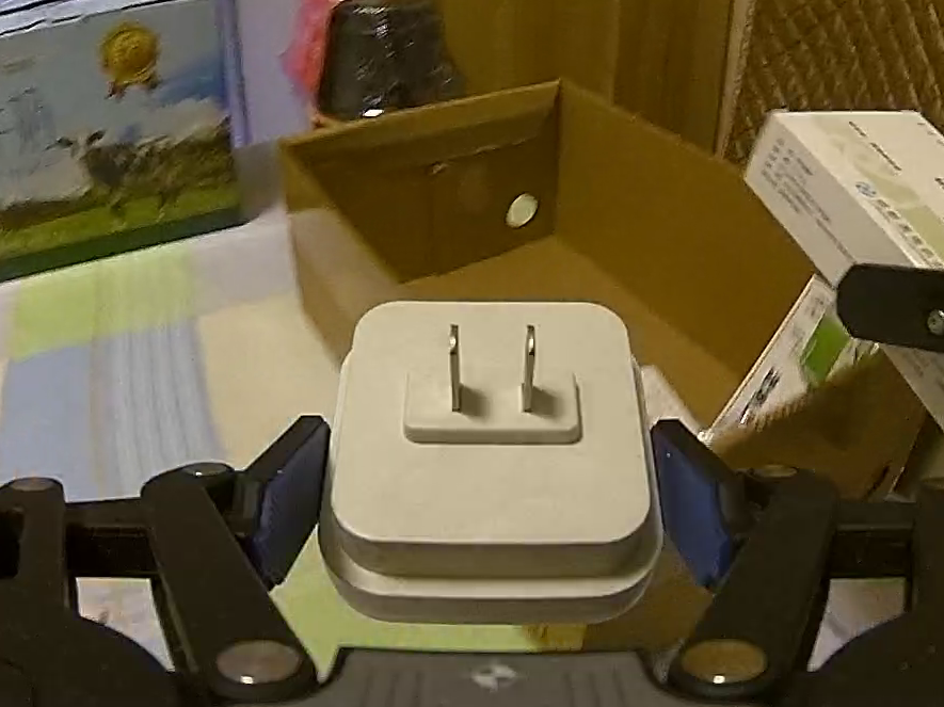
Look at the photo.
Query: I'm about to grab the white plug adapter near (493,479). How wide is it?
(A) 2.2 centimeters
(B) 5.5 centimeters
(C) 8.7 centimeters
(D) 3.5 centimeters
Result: (B)
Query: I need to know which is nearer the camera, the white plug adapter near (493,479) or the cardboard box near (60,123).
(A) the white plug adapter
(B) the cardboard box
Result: (A)
